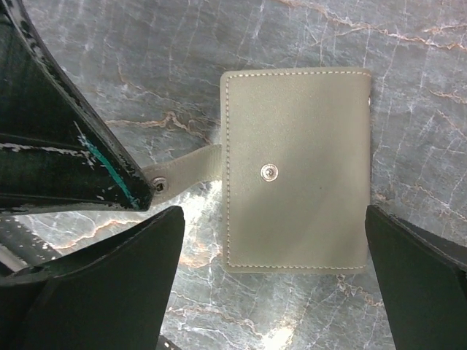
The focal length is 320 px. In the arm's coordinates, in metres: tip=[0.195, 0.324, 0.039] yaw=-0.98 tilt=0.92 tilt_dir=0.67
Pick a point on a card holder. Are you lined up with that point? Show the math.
Card holder: at (290, 160)
Spot straight below the gripper: (279, 208)
Error right in the image ≈ 0.006 m
Error up in the image ≈ 0.027 m
Image right, in the arm's axes = (cos(yaw), sin(yaw)) = (cos(-0.98), sin(-0.98)) = (0.557, -0.830)
Image up, in the arm's axes = (-sin(yaw), cos(yaw)) = (0.830, 0.557)
Move = error right * image right + error up * image up = 0.006 * (0.557, -0.830) + 0.027 * (0.830, 0.557) = (0.026, 0.010) m
Goal = tip + move = (0.195, 0.324) + (0.026, 0.010) = (0.221, 0.334) m
Length of the move = sqrt(0.026^2 + 0.010^2) = 0.028 m
Lined up (within 0.02 m)? 0.028 >= 0.02, so no
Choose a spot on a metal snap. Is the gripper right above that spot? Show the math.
Metal snap: at (268, 171)
Spot straight below the gripper: (279, 208)
Error right in the image ≈ -0.005 m
Error up in the image ≈ 0.021 m
Image right, in the arm's axes = (cos(yaw), sin(yaw)) = (cos(-0.98), sin(-0.98)) = (0.557, -0.830)
Image up, in the arm's axes = (-sin(yaw), cos(yaw)) = (0.830, 0.557)
Move = error right * image right + error up * image up = -0.005 * (0.557, -0.830) + 0.021 * (0.830, 0.557) = (0.015, 0.016) m
Goal = tip + move = (0.195, 0.324) + (0.015, 0.016) = (0.210, 0.340) m
Length of the move = sqrt(0.015^2 + 0.016^2) = 0.022 m
Lined up (within 0.02 m)? 0.022 >= 0.02, so no
